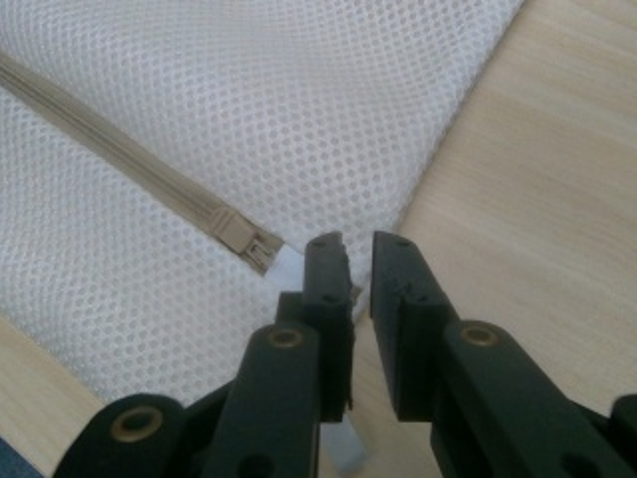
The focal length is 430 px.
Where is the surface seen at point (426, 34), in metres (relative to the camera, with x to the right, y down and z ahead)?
(0.042, -0.079, 0.166)

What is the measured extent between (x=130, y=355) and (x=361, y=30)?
14.6 cm

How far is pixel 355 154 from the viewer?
15.0 cm

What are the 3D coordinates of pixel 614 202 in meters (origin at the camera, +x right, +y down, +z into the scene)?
(0.097, -0.012, 0.141)

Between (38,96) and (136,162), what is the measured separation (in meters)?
0.059

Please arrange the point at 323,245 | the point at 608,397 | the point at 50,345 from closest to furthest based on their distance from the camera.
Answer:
the point at 323,245 → the point at 608,397 → the point at 50,345

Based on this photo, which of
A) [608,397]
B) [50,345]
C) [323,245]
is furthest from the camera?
[50,345]

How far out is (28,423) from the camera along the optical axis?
147 millimetres

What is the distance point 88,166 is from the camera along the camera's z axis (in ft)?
0.546

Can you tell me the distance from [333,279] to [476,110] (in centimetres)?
10.7

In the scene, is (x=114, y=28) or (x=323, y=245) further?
(x=114, y=28)

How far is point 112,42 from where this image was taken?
0.176 meters

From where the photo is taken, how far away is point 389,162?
0.486ft

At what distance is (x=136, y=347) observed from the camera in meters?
0.136

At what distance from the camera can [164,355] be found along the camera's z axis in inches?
5.14

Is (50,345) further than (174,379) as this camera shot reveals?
Yes

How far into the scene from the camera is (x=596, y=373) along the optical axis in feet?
0.420

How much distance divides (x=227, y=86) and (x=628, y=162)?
14.3 cm

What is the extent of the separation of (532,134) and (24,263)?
0.189 meters

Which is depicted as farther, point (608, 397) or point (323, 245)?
point (608, 397)

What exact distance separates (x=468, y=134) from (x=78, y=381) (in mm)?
161

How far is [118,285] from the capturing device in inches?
5.71

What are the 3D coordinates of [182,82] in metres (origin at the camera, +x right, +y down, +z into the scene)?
(-0.053, -0.060, 0.167)
